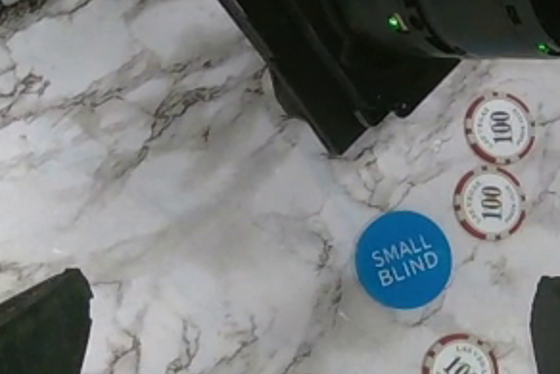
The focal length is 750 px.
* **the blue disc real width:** 5.0 centimeters
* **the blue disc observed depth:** 38.3 centimeters
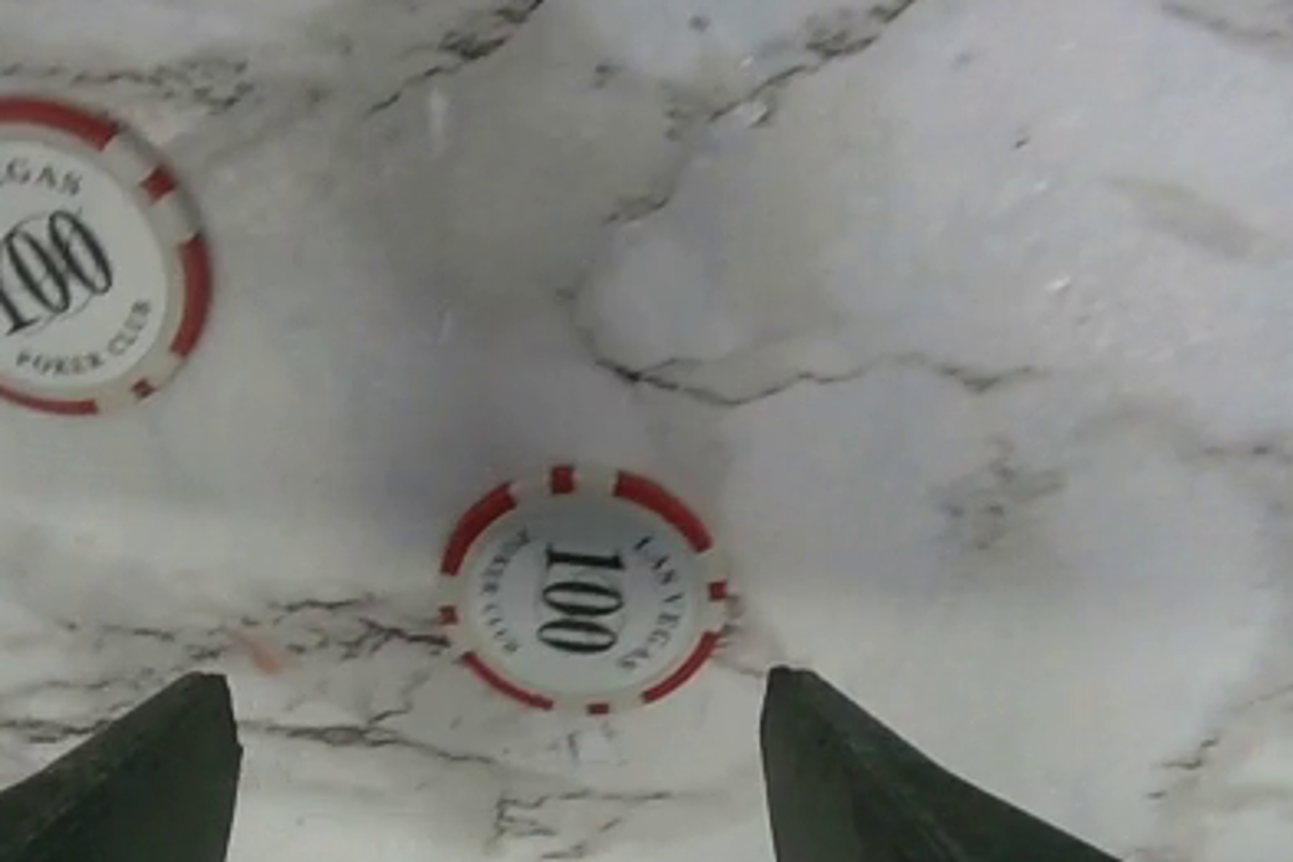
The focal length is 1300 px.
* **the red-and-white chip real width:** 3.9 centimeters
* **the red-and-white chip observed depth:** 18.2 centimeters
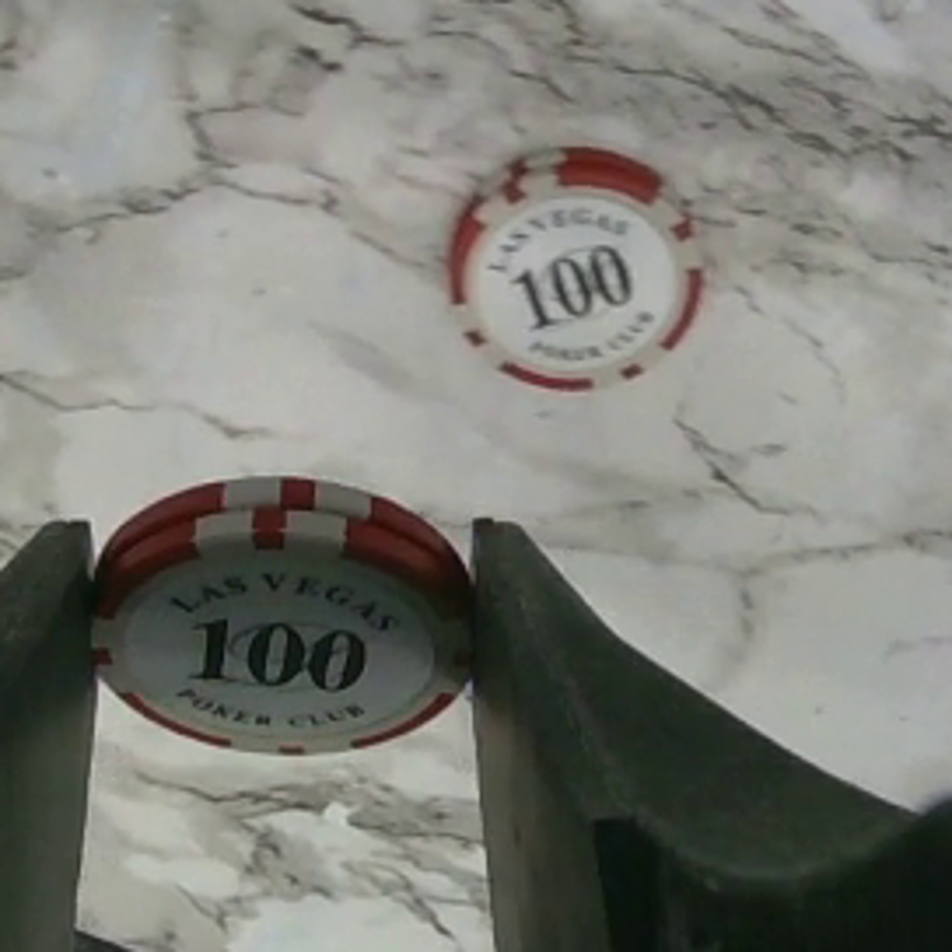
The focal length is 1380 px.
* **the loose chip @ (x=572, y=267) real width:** 3.9 centimeters
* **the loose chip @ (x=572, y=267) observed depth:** 21.9 centimeters
